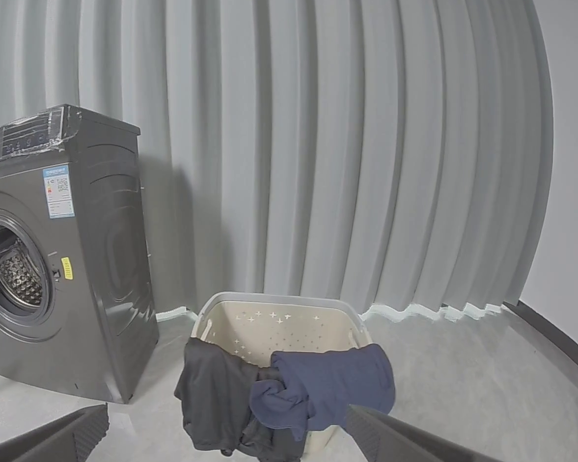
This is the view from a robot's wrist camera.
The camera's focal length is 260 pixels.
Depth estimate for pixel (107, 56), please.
approximately 80.3 cm
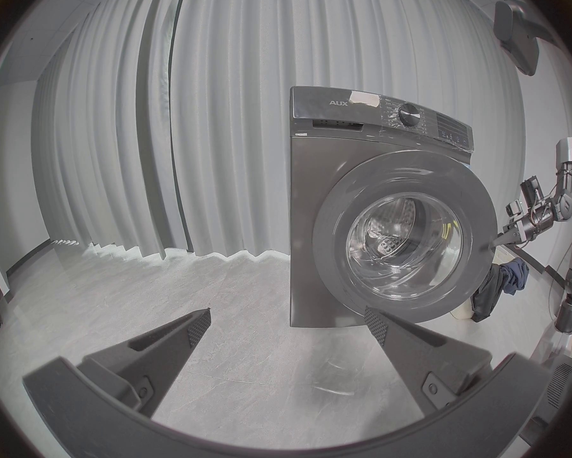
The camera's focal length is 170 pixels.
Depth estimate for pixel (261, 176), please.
approximately 95.9 cm
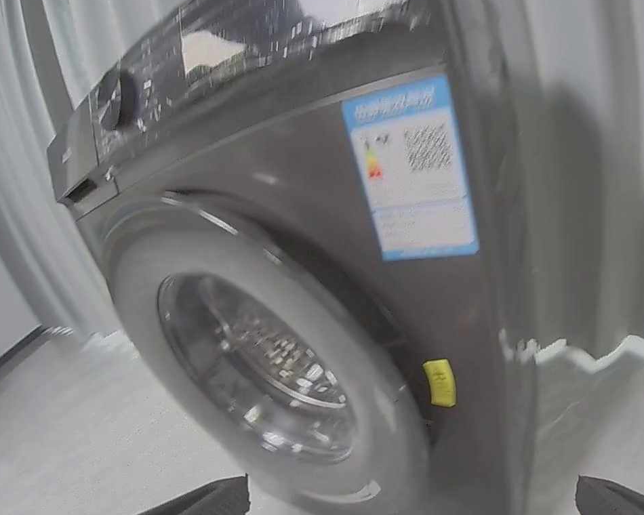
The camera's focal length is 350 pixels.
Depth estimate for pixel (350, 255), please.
approximately 26.6 cm
